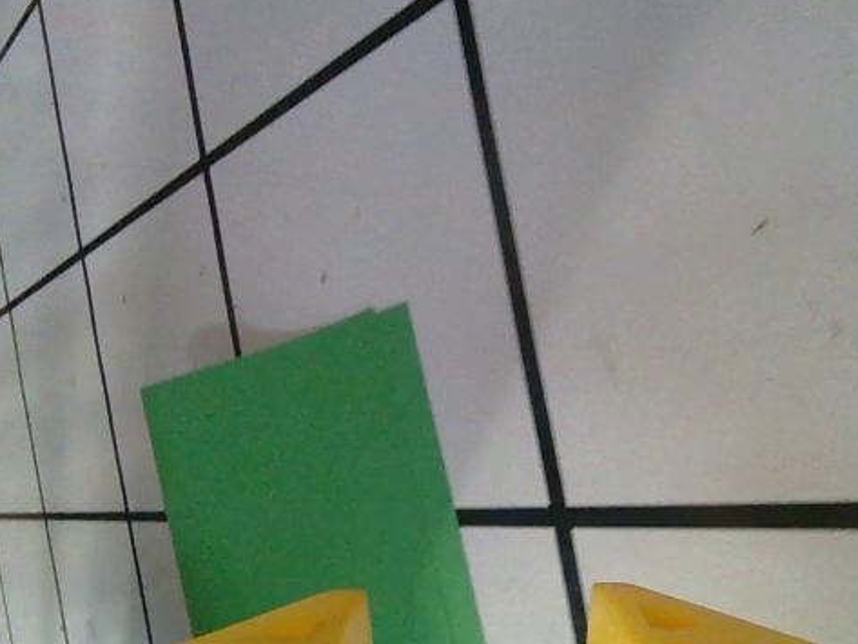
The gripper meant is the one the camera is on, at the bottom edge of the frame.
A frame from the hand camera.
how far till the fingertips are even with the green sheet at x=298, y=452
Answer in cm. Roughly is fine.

8

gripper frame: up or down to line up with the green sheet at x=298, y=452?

down

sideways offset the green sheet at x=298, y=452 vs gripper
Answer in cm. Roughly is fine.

left by 4

